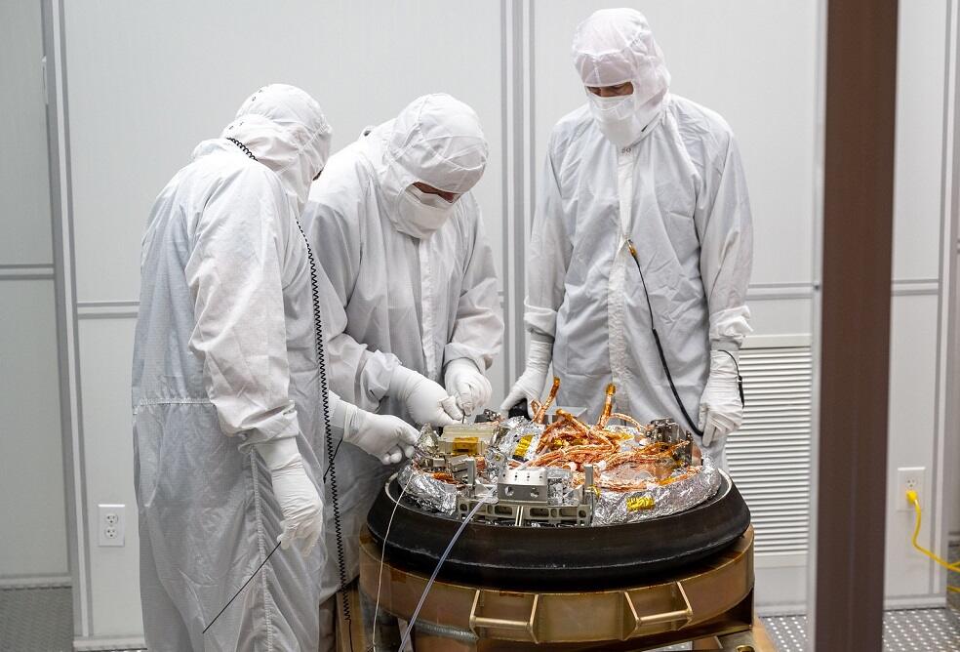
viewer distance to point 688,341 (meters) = 3.74
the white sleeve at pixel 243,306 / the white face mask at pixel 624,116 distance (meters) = 1.28
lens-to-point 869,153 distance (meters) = 1.67
